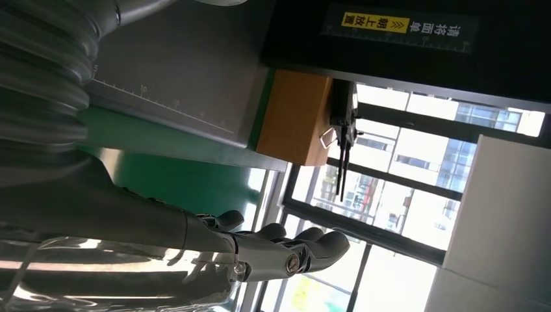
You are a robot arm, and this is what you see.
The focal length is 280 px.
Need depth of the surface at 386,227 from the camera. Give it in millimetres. Roughly 2958 mm.
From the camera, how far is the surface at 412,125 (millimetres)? Roughly 3007 mm.
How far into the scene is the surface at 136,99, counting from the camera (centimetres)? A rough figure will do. Roughly 27 cm.
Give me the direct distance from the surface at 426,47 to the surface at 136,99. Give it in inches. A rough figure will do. Roughly 15 in.
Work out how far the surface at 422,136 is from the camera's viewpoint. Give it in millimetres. Roughly 2967 mm.
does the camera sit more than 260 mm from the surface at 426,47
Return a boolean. True
